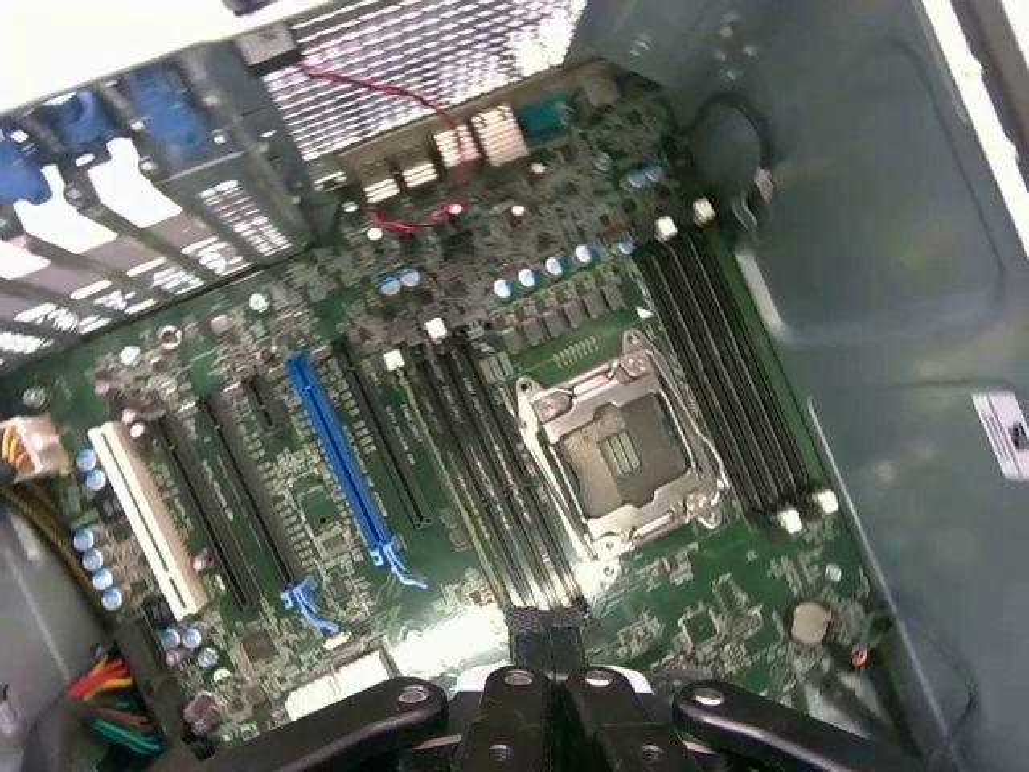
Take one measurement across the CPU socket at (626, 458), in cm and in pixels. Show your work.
Actual size ≈ 8.3 cm
Opposite edges: (581, 374), (666, 532)
Apparent size = √((666 − 581)² + (532 − 374)²) = 179 px
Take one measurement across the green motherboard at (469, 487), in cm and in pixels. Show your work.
Actual size ≈ 30.6 cm
Opposite edges: (153, 624), (773, 357)
Apparent size = √((773 − 153)² + (624 − 357)²) = 675 px
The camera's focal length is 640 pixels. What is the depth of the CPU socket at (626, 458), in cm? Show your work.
Distance = focal length × actual size / apparent size = 640 × 8.3 / 179 = 29.7 cm
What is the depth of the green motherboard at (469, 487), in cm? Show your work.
Distance = focal length × actual size / apparent size = 640 × 30.6 / 675 = 29.0 cm
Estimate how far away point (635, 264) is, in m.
0.30
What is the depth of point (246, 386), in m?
0.27
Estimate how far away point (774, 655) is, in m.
0.31
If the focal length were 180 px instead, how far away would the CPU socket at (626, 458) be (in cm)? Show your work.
Distance = focal length × actual size / apparent size = 180 × 8.3 / 179 = 8.3 cm
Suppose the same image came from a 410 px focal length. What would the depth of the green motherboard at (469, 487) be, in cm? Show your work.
Distance = focal length × actual size / apparent size = 410 × 30.6 / 675 = 18.6 cm
